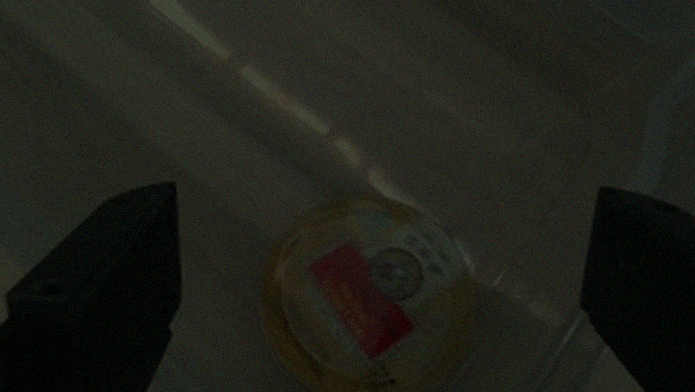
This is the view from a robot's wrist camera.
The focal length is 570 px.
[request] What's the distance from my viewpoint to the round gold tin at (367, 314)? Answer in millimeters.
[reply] 191 millimeters or so.
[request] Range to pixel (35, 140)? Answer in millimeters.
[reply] The depth is 226 millimeters.
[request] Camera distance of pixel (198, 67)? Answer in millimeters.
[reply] About 240 millimeters from the camera.
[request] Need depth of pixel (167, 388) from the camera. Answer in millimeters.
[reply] I'd estimate 205 millimeters.
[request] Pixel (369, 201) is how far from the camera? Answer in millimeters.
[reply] Approximately 205 millimeters.
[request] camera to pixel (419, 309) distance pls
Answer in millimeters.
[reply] Around 193 millimeters.
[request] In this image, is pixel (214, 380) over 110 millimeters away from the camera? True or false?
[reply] True.
